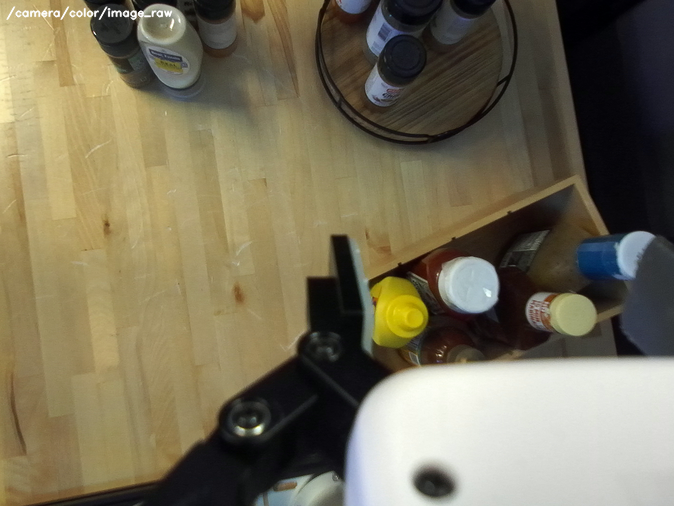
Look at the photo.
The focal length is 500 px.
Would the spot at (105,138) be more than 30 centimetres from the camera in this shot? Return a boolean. True
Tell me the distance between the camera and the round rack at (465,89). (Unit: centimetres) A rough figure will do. Maybe 62 centimetres.
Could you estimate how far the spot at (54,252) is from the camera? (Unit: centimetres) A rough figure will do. Around 55 centimetres.
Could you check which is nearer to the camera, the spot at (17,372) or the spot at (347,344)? Closer: the spot at (347,344)
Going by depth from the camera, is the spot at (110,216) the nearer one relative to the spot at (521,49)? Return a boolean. True
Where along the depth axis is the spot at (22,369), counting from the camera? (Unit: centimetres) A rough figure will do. About 54 centimetres from the camera.
